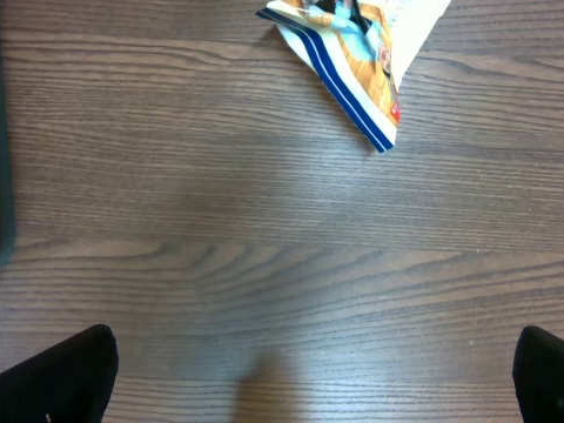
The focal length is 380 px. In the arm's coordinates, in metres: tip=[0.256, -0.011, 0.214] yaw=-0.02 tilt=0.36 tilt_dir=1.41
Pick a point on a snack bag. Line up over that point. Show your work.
Snack bag: at (340, 33)
Spot straight below the gripper: (293, 226)
Error right in the image ≈ 0.027 m
Error up in the image ≈ 0.134 m
Image right, in the arm's axes = (cos(yaw), sin(yaw)) = (cos(-0.02), sin(-0.02)) = (1.000, -0.020)
Image up, in the arm's axes = (-sin(yaw), cos(yaw)) = (0.020, 1.000)
Move = error right × image right + error up × image up = 0.027 × (1.000, -0.020) + 0.134 × (0.020, 1.000) = (0.030, 0.133) m
Target = tip + move = (0.256, -0.011) + (0.030, 0.133) = (0.286, 0.122) m
Length of the move = √(0.030² + 0.133²) = 0.136 m
Lined up before moving (within 0.02 m)? 0.136 ≥ 0.02, so no
